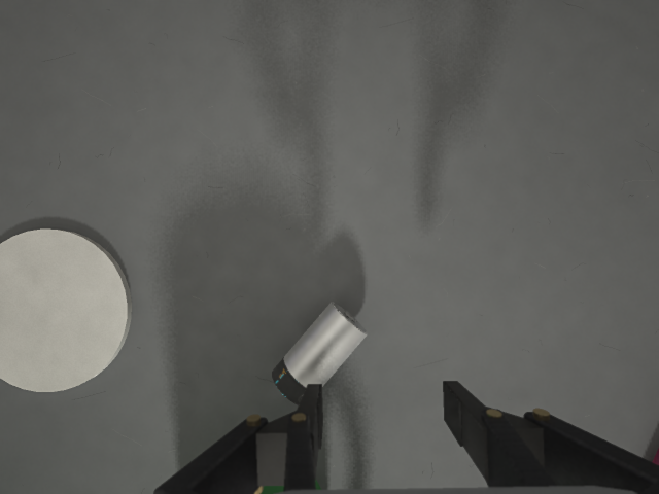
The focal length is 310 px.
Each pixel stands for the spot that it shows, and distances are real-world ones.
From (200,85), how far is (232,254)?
0.102m

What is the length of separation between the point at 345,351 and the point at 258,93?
15.5 cm

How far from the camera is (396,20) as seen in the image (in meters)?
0.182

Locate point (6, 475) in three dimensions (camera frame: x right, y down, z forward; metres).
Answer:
(-0.190, 0.135, 0.181)

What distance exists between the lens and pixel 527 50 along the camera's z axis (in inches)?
7.15

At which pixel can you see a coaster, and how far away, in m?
(59, 310), 0.178 m

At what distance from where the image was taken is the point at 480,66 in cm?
18.2

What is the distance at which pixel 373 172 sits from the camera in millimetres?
182

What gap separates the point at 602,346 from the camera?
0.589 ft

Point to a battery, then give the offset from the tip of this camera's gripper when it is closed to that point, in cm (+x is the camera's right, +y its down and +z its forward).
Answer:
[318, 352], offset (-2.8, -1.4, 2.2)

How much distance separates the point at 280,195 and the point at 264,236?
26 mm

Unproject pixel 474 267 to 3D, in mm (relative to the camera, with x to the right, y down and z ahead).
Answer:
(85, 12, 181)

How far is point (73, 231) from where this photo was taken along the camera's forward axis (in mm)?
182

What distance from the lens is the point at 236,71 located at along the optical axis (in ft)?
0.599

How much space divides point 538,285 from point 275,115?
0.602 ft

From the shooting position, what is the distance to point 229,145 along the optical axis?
0.182 meters
